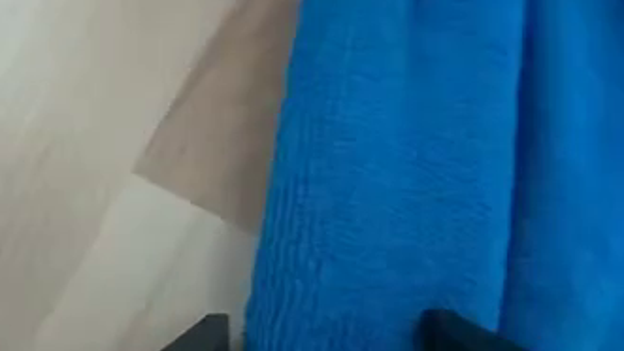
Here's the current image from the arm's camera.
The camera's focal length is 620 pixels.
**Question:** What's the spacing between the jaw tips and the blue cloth near 455,210?
**Answer:** 0.032m

